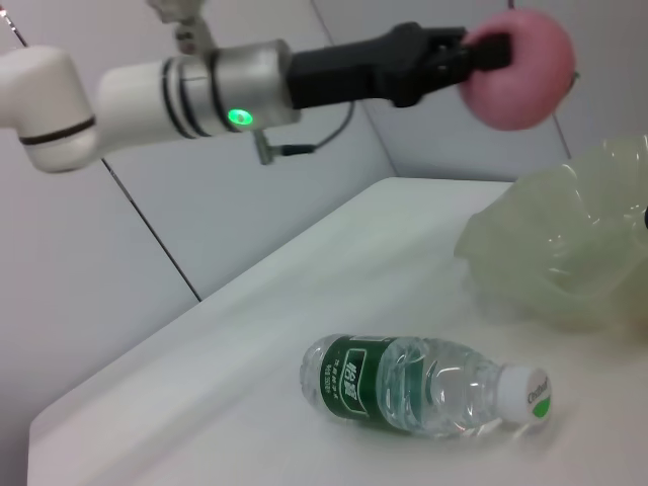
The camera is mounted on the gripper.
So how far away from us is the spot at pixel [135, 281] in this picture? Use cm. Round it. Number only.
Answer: 84
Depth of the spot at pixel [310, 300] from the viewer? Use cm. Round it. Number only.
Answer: 69
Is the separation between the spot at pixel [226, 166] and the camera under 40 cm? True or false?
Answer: False.
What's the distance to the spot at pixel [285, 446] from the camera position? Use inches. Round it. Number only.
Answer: 19
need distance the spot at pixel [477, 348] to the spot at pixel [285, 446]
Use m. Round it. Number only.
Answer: 0.16
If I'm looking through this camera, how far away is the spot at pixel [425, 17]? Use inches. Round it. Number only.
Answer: 26
